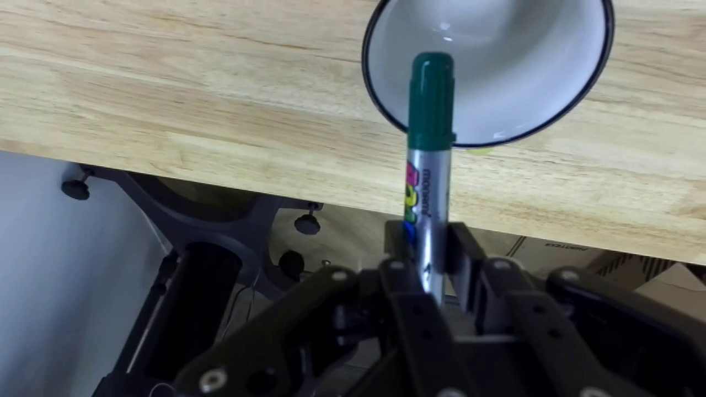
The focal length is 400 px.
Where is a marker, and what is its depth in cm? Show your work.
Location: (430, 134)
Edge pixels: (406, 177), (449, 179)
Size in the image = √((449 - 406)² + (179 - 177)²) = 43 px
Real size ≈ 1.7 cm
Depth = focal length · real size / size in the image = 400 · 1.7 / 43 = 15.8 cm
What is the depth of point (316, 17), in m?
0.25
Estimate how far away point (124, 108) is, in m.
0.34
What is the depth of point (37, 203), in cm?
120.4
